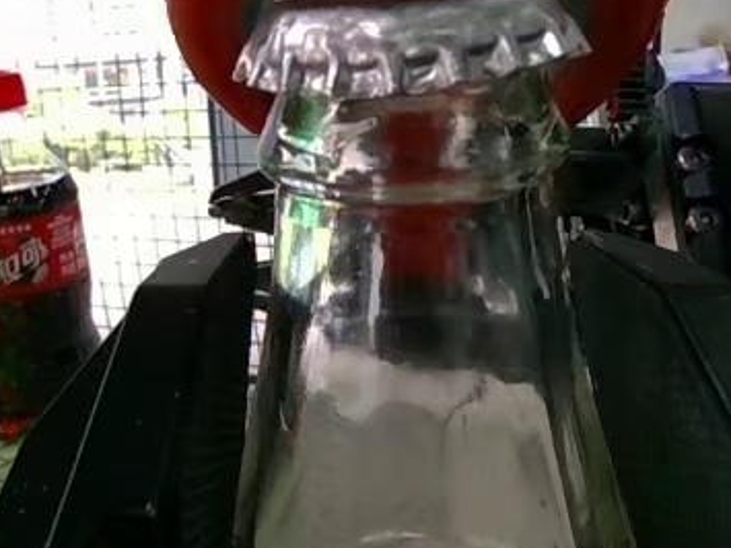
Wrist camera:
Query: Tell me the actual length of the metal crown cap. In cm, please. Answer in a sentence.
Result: In the real world, the longest dimension of the metal crown cap is about 3 cm.
